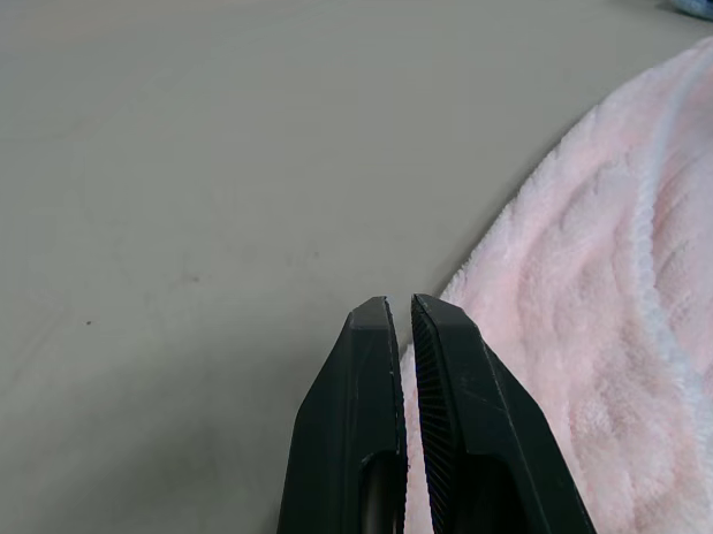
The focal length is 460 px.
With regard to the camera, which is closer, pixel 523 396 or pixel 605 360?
pixel 523 396

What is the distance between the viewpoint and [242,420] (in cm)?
14.2

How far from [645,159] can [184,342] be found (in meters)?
0.228

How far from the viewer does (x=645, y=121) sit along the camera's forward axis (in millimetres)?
255

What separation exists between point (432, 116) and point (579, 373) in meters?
0.187

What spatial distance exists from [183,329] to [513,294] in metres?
0.122

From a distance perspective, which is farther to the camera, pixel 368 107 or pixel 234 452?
pixel 368 107

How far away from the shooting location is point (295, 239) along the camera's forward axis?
202 millimetres

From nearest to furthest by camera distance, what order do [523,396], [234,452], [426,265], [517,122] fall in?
[523,396], [234,452], [426,265], [517,122]

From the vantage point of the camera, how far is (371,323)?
0.269ft

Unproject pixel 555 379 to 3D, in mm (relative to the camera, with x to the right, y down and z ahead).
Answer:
(64, 36, 146)

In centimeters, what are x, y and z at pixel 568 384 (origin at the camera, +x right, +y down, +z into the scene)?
(6.8, 3.8, 14.5)

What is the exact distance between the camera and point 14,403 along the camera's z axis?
0.148 metres

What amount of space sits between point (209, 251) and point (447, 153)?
0.449 feet

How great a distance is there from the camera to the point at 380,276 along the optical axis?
185mm

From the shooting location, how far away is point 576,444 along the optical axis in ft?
0.430

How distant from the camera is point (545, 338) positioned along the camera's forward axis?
0.511 ft

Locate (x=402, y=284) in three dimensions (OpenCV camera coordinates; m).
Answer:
(0.018, 0.007, 0.182)

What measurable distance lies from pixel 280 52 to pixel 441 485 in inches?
14.64

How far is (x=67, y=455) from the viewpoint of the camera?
135mm

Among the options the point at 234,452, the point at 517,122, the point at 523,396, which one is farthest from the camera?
the point at 517,122

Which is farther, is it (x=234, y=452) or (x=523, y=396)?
(x=234, y=452)

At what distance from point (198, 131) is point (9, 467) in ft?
0.664
